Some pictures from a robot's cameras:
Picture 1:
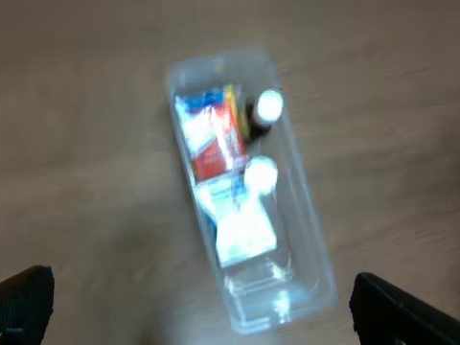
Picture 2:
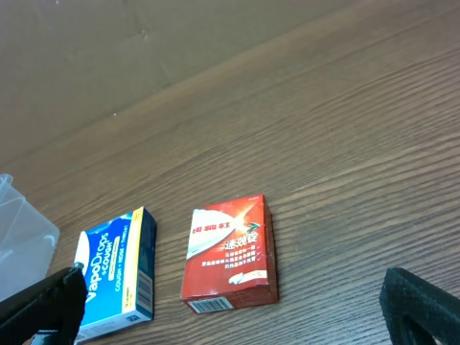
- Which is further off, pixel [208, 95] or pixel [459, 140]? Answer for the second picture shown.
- Pixel [208, 95].
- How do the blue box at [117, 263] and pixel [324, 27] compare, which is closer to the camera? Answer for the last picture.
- The blue box at [117, 263].
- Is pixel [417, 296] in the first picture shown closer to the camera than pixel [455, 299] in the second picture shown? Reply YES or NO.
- NO.
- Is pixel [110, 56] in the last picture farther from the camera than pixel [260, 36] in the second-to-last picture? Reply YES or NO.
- YES.
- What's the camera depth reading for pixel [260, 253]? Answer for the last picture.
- About 237 millimeters.
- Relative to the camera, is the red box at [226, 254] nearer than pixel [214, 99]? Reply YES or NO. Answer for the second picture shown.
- YES.
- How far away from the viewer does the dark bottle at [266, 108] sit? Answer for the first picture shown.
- About 359 millimeters.
